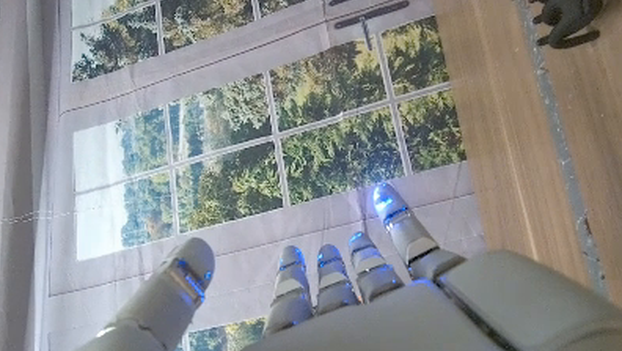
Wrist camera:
- the depth at the spot at pixel (32, 38)?
- about 75.7 centimetres
- Report the point-to-point distance between the spot at pixel (19, 121) and the spot at pixel (32, 38).
- about 17.0 centimetres
- What is the depth value of the spot at pixel (492, 81)?
- about 37.0 centimetres
- In three-dimensional space, how far apart are the spot at pixel (492, 81) and the spot at pixel (585, 25)?
- about 18.3 centimetres
- Of the spot at pixel (607, 208) and the spot at pixel (168, 246), is the latter farther from the camera? True or false?
- true
